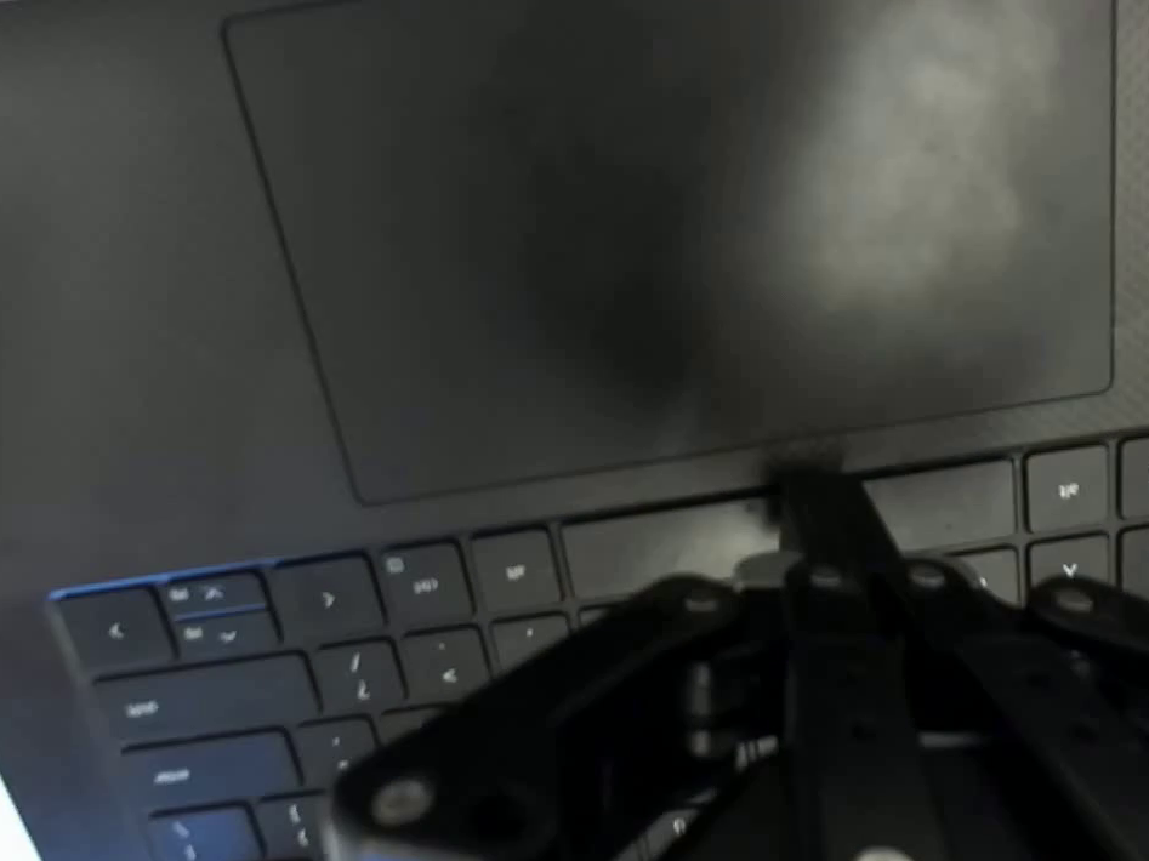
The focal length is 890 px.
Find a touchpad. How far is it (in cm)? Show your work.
Pixel: (703, 232)
Edge pixels: (292, 263), (1103, 140)
Apparent span = √((1103 - 292)² + (263 - 140)²) = 820 px
Physical span ≈ 14.2 cm
Depth = focal length · physical span / apparent span = 890 · 14.2 / 820 = 15.4 cm
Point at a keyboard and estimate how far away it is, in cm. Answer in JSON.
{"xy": [216, 691], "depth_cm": 18.4}
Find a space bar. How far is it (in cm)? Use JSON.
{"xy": [665, 539], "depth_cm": 17.5}
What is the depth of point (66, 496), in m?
0.170
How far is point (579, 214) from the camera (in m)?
0.155
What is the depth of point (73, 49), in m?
0.144
